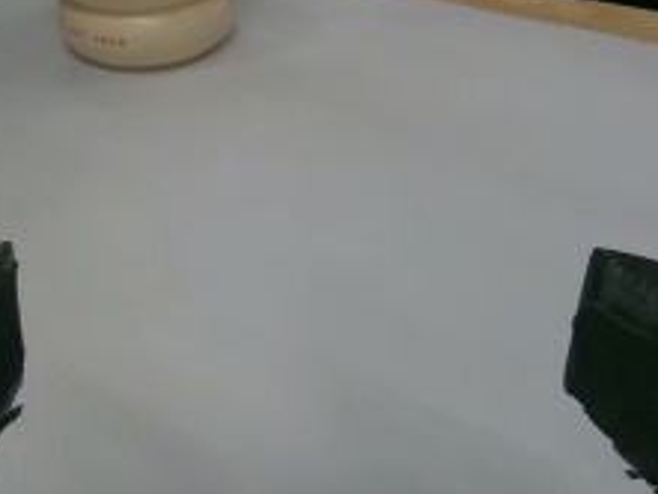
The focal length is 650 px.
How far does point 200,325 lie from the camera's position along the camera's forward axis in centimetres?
21.3

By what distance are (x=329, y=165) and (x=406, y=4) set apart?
17.9 centimetres

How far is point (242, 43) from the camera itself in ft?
1.20

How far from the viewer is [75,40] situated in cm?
33.1

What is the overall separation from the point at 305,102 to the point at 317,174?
59 millimetres

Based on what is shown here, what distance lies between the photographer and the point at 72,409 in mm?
186

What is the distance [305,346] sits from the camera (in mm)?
211

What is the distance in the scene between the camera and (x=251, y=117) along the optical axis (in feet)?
1.01

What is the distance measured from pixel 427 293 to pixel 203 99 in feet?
0.52

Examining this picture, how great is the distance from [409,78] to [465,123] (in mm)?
46

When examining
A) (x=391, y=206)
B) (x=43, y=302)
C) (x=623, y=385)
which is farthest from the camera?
(x=391, y=206)

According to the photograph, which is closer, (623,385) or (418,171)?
(623,385)

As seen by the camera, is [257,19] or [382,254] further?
[257,19]

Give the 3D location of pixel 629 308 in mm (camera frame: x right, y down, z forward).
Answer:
(36, 7, 85)

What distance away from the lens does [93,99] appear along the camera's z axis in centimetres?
31.5

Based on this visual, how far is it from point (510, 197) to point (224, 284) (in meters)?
0.12

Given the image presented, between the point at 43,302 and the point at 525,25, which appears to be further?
the point at 525,25

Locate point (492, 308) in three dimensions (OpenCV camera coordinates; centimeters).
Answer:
(5.4, 2.1, 22.9)

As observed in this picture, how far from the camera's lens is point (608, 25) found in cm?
44.4

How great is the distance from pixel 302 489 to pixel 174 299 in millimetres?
80

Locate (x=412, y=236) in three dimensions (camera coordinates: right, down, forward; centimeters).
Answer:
(3.0, -0.4, 25.3)

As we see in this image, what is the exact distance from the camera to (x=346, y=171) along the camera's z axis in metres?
0.28

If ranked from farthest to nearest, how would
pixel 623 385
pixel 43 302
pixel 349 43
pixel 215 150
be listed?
1. pixel 349 43
2. pixel 215 150
3. pixel 43 302
4. pixel 623 385
